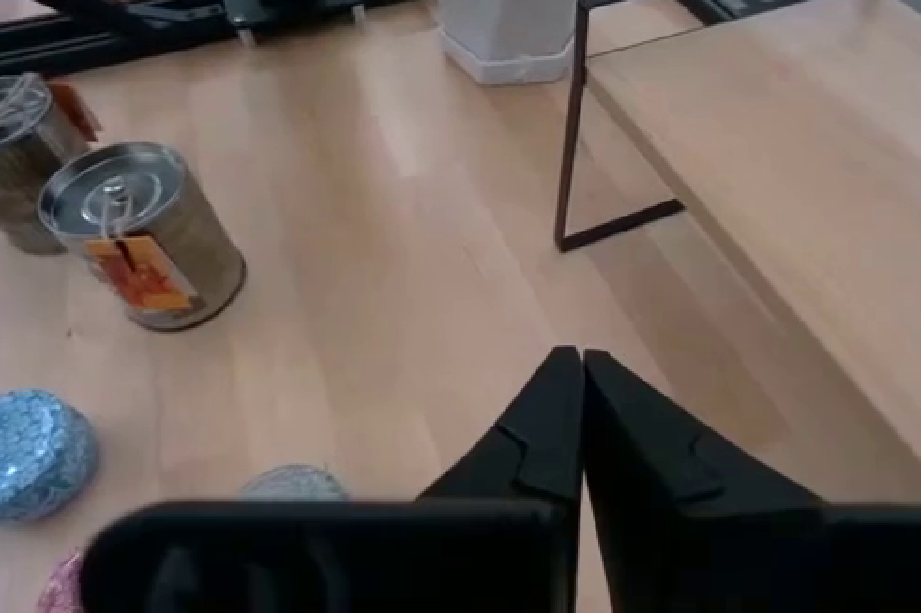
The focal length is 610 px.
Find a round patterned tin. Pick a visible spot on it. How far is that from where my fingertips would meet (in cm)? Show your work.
Where the fingertips would meet: pixel (587, 375), depth ~ 10.9 cm
Round patterned tin: pixel (15, 452), depth ~ 29.3 cm
Forward = object depth - fingertip depth = 29.3 - 10.9 = 18.4 cm
Right of the fingertips ~ -26.0 cm
Down from the fingertips ~ 7.0 cm
Straight-line distance = sqrt(forward**2 + right**2 + down**2) = sqrt(18.4**2 + (-26.0)**2 + 7.0**2) = 32.6 cm
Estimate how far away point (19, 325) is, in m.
0.380
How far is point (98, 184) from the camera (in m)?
0.336
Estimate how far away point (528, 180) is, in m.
0.462
